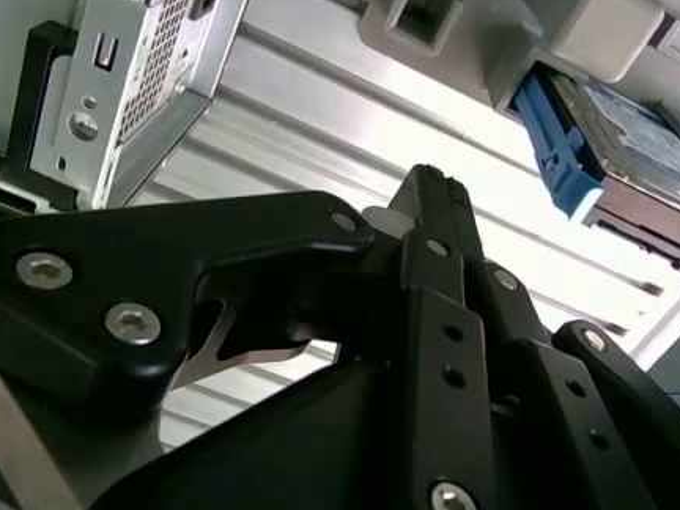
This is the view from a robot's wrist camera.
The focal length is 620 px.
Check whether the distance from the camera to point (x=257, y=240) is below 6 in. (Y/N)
Y

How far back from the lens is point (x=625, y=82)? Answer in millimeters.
330 mm

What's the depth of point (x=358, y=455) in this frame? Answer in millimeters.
75 mm

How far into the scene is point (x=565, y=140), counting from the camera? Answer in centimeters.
23.5 cm

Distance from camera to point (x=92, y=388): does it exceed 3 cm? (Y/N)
Y

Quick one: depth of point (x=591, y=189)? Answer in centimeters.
20.1 cm

